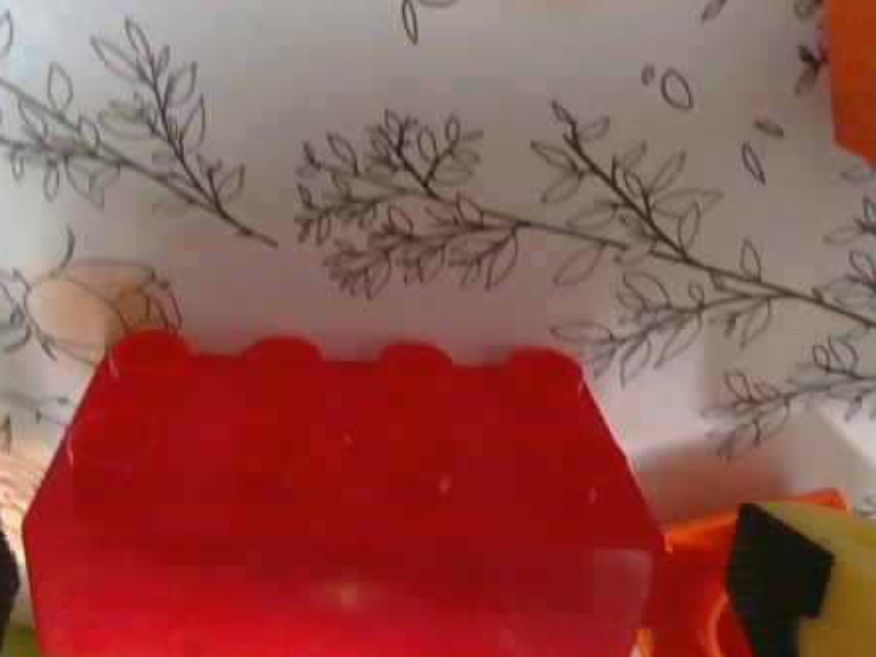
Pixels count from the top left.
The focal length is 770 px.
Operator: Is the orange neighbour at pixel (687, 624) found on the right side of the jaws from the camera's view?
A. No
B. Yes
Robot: B.
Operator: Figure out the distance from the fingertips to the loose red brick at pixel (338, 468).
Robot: 0.8 inches
